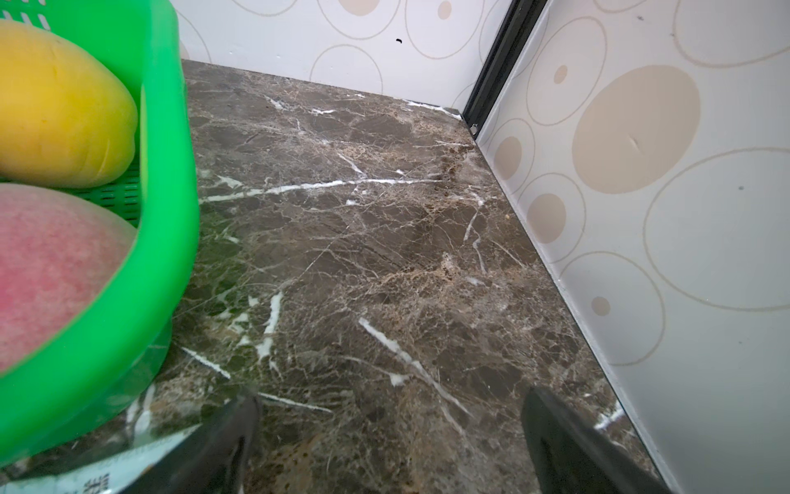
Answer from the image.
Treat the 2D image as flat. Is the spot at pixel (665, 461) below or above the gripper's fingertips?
below
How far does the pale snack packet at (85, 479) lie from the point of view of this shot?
~4.1 in
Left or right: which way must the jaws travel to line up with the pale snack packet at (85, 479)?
left
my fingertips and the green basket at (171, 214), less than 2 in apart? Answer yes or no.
no
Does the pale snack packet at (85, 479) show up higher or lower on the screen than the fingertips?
lower
